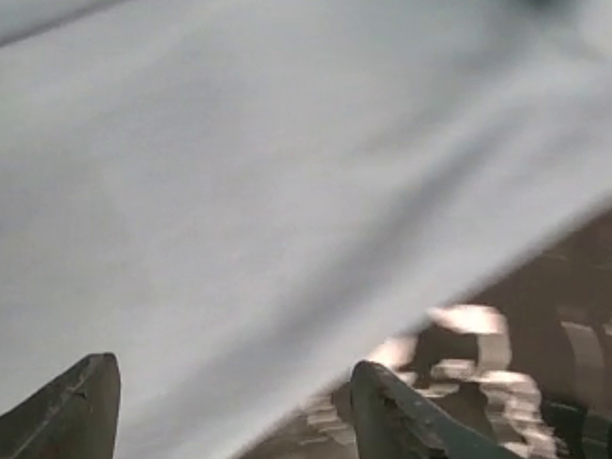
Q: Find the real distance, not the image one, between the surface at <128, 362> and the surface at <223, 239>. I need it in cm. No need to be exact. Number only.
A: 5
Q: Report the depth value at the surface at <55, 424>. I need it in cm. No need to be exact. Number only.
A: 10
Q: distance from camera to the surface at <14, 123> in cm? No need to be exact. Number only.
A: 19
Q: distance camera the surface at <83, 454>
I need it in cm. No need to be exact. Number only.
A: 12
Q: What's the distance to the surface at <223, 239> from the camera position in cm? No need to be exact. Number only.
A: 23
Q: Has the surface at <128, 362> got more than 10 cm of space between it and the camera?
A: yes
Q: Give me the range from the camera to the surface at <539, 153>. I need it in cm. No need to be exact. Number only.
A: 31
